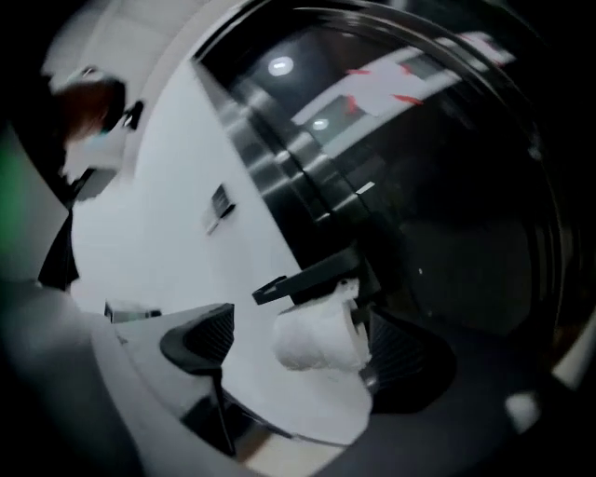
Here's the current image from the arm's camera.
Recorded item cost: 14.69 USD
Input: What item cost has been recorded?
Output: 14.69 USD
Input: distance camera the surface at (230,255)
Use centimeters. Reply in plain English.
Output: Roughly 41.6 centimeters from the viewpoint.
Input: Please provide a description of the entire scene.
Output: The image is a wide-angle, somewhat blurred view from a gripper whose dark, ridged fingers are visible in the lower part of the frame. A white roll is positioned near the fingers beside a dark bar, in front of a white surface. A large, dark, glossy surface with reflections occupies the right side, and a person appears to be partly visible at the upper left.
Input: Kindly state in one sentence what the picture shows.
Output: The picture shows a gripper with dark, ridged fingers close to a white roll and a dark bar, with a white surface and a dark, reflective surface behind them.
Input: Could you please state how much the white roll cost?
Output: The cost of the roll cannot be determined from the photo.
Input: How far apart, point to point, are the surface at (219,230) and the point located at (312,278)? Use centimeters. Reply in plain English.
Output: approx 39.8 centimeters
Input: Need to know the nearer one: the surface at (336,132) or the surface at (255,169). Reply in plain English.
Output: The closer one is the surface at (255,169).
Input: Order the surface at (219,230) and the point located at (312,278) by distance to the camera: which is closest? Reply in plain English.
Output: It looks like the point located at (312,278) is nearer.
